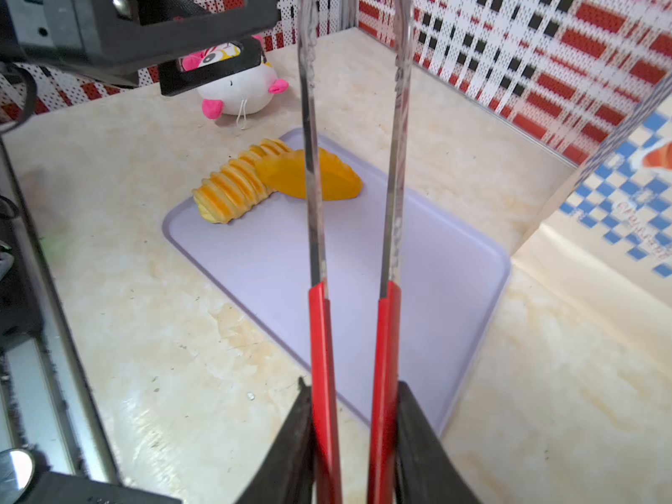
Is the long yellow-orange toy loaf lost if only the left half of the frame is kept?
No.

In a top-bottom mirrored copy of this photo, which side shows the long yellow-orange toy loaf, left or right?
Left.

